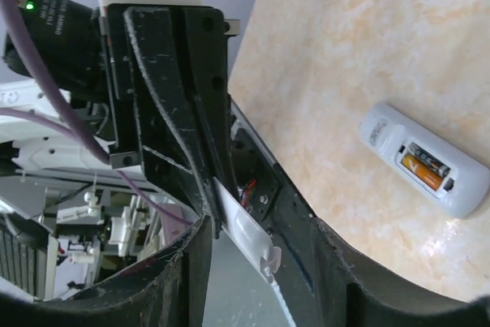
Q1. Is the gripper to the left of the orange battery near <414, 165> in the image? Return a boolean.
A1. True

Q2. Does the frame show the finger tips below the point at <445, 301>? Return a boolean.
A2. False

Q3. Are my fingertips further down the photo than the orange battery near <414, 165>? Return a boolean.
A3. True

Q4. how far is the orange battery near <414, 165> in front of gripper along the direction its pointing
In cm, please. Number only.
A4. 11.6

